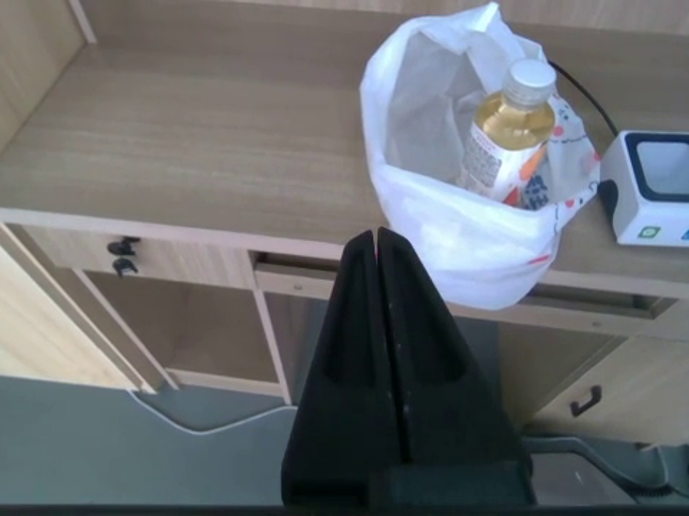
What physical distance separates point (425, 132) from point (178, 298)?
0.723m

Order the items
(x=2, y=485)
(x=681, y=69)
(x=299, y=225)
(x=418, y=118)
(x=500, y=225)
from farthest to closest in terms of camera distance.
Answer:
(x=2, y=485) → (x=681, y=69) → (x=418, y=118) → (x=299, y=225) → (x=500, y=225)

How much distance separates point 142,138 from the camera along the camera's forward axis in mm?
600

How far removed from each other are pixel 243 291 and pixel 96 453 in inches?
19.45

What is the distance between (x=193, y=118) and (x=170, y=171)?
0.098 meters

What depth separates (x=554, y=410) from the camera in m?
0.918

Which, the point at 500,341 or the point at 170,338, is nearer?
the point at 170,338

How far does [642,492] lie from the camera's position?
106.0 centimetres

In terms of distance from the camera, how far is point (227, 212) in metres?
0.536

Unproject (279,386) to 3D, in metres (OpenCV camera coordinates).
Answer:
(-0.149, 0.290, 1.061)

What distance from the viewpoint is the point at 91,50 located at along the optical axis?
0.708 m

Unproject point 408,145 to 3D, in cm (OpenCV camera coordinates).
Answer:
(7.7, -13.7, 58.3)

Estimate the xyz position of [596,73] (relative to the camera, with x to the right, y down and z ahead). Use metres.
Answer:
(0.369, -0.271, 0.709)

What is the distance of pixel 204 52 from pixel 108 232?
12.83 inches

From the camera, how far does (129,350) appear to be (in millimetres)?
956

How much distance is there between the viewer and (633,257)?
0.521 metres

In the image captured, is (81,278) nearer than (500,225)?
No

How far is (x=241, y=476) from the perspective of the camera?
103.4 centimetres

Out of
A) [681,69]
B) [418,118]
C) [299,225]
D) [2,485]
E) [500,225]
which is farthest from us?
[2,485]

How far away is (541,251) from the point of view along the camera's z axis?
448 mm

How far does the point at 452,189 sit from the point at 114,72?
538mm

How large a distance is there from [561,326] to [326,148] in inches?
15.19

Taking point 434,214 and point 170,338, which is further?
point 170,338
